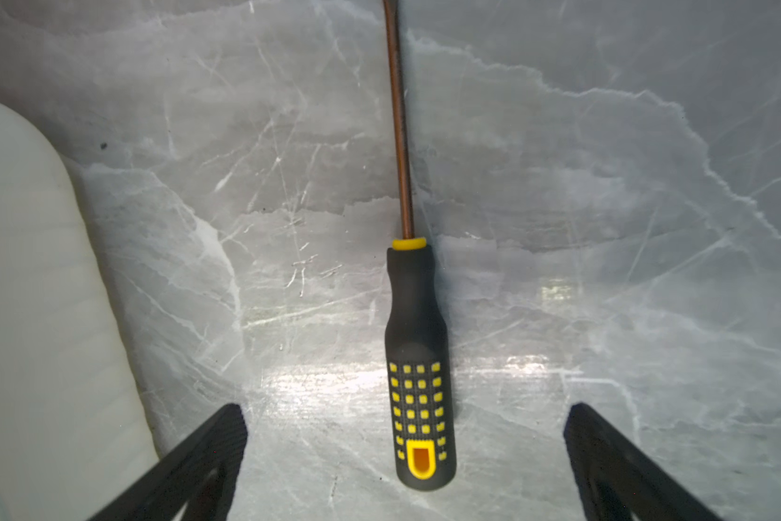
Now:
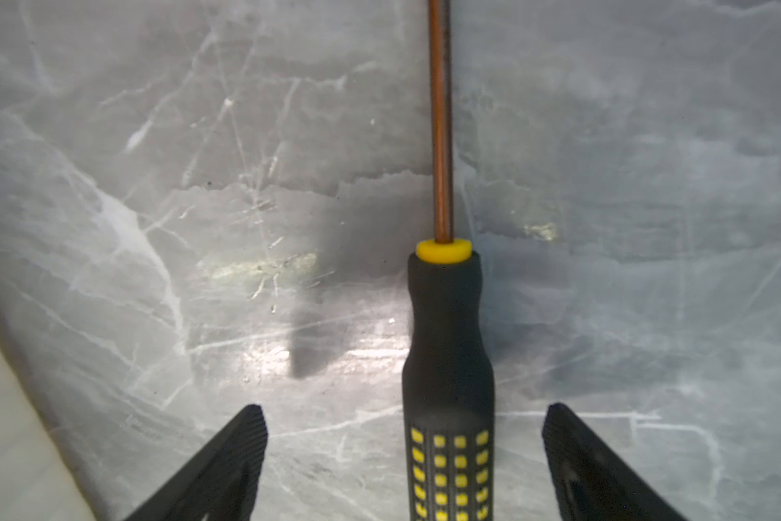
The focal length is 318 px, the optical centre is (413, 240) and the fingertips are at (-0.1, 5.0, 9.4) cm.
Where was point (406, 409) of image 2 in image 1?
[389, 352]
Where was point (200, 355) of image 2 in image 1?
[250, 330]
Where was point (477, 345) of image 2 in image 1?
[433, 304]
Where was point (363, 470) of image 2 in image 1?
[364, 424]
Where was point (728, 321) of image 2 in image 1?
[616, 293]
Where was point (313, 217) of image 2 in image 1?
[327, 228]
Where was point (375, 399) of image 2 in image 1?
[371, 361]
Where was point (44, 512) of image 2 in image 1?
[128, 456]
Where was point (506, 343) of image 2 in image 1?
[461, 314]
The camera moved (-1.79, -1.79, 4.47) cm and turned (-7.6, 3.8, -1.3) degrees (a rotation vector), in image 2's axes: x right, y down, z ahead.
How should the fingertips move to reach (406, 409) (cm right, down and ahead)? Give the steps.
Same point in image 1: (389, 352)
Lens distortion: small
Without the rotation = (389, 352) rotated by (7.6, -3.8, 1.3) degrees = (367, 306)
Shift in y = 306 - 409 = -103 px
Pixels from centre = 306 - 240 = 66 px
Depth = (focal length * move down - pixels from centre * move ahead) / shift = (318 * (-1.79) - 66 * 4.47) / (-103) = (-569.22 - 295.02) / (-103) = -864.24 / (-103) = 8.4 cm
Right of the camera ≈ -0.2 cm
Down from the camera ≈ 4.2 cm
From the fingertips = (right, down, depth) - fingertips = (-0.2, 4.2, 8.4) - (-0.1, 5.0, 9.4) = (-0.1, -0.8, -1.0) cm
Between the fingers? maybe
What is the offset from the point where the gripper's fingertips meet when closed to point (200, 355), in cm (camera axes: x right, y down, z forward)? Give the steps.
Same point in image 1: (250, 330)
Lens distortion: small
Without the rotation = (250, 330) rotated by (7.6, -3.8, 1.3) degrees = (226, 284)
Shift in y = 284 - 355 = -71 px
Pixels from centre = 284 - 240 = 44 px
Depth = (focal length * move down - pixels from centre * move ahead) / shift = (318 * (-1.79) - 44 * 4.47) / (-71) = (-569.22 - 196.68) / (-71) = -765.9 / (-71) = 10.8 cm
Right of the camera ≈ -7.2 cm
Down from the camera ≈ 3.7 cm
From the fingertips = (right, down, depth) - fingertips = (-7.2, 3.7, 10.8) - (-0.1, 5.0, 9.4) = (-7.1, -1.3, 1.4) cm
Between the fingers? no
